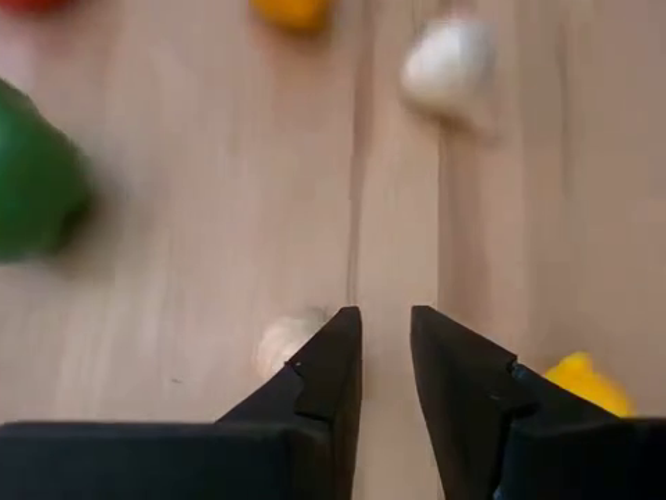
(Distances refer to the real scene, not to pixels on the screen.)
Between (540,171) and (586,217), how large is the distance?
0.112ft

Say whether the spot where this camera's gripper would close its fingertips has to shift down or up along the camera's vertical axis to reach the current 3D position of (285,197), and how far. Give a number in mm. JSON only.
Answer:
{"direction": "up", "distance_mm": 48}

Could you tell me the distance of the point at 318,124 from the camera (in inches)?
9.72

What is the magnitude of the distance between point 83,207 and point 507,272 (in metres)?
0.224

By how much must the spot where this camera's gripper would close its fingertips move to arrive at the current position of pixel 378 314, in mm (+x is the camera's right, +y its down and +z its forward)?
(11, 12, 116)

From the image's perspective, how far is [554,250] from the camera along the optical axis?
0.232 m

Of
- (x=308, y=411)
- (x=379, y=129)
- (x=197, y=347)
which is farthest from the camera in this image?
(x=379, y=129)

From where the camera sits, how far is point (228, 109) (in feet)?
0.817

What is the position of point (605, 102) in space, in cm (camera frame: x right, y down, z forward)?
(15.4, -8.3, 24.9)

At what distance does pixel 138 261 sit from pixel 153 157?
5.7cm

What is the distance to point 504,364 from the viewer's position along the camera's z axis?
0.073 m

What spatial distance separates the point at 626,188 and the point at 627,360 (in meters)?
0.091

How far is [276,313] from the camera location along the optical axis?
8.90 inches

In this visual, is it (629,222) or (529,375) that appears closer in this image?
(529,375)

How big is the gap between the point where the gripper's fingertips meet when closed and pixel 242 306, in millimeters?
131

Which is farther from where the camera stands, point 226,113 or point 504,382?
point 226,113

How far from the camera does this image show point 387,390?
218 millimetres

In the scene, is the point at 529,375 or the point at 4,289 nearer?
the point at 529,375

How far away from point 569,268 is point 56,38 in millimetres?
312

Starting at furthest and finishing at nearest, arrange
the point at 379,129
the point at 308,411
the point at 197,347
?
the point at 379,129 > the point at 197,347 > the point at 308,411

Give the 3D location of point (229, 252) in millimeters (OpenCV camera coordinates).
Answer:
(-53, 1, 233)

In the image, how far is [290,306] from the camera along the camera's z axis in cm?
22.7

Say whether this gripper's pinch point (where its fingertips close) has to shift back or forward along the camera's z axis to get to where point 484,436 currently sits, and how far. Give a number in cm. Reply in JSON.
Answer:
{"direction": "back", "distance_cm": 4.6}

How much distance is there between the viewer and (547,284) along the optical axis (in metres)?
0.228

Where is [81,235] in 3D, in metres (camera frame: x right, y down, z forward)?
(-0.131, -0.008, 0.235)

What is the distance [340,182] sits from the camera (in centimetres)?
24.0

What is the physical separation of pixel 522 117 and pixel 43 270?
10.54 inches
